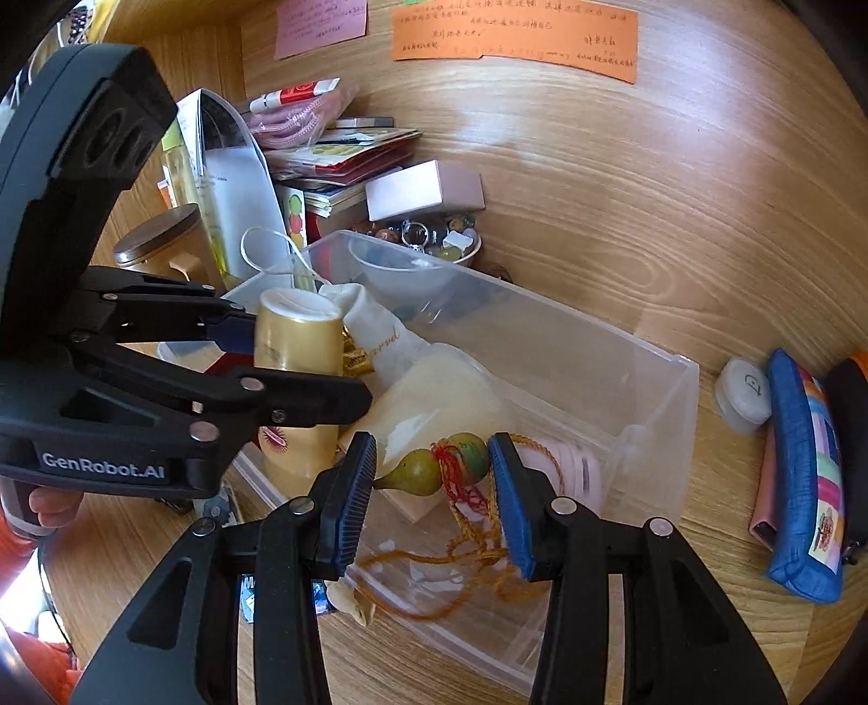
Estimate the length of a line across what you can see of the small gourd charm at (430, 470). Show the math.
Physical span: about 1.5 cm
Edges: (426, 448), (435, 492)
Apparent span = sqrt((435 - 426)^2 + (492 - 448)^2) = 45 px
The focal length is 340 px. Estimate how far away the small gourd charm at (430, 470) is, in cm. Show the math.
Depth = focal length * physical span / apparent span = 340 * 1.5 / 45 = 11.3 cm
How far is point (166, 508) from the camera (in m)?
0.150
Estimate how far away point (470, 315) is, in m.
0.210
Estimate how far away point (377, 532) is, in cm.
15.5
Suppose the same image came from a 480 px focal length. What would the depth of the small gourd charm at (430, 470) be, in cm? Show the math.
Depth = focal length * physical span / apparent span = 480 * 1.5 / 45 = 16.0 cm
